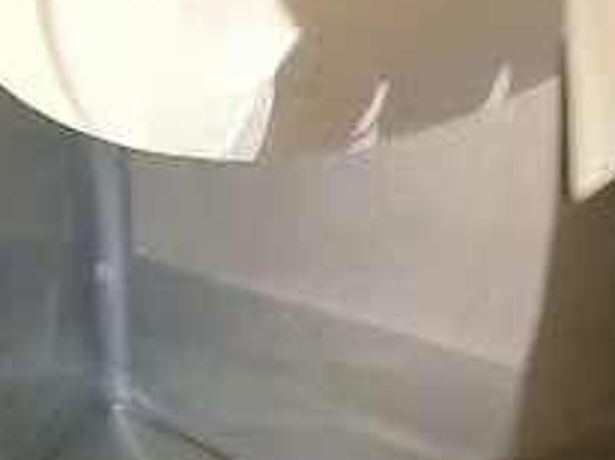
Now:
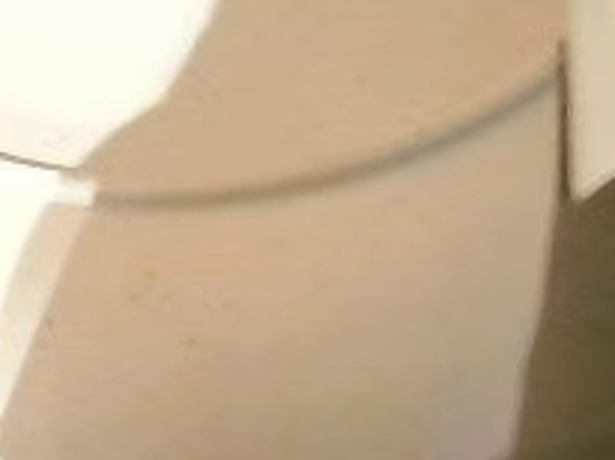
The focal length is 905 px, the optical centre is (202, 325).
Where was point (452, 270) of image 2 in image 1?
out of view
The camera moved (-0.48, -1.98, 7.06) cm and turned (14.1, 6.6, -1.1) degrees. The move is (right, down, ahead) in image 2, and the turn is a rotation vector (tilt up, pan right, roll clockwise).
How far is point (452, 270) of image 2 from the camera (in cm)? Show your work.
Match in image 1: out of view, so can't triangulate
Estimated depth ≈ 8.3 cm
